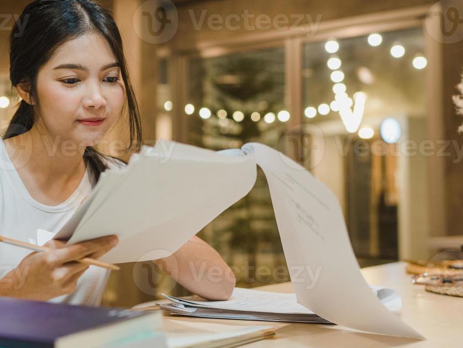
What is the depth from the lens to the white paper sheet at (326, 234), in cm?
92.3
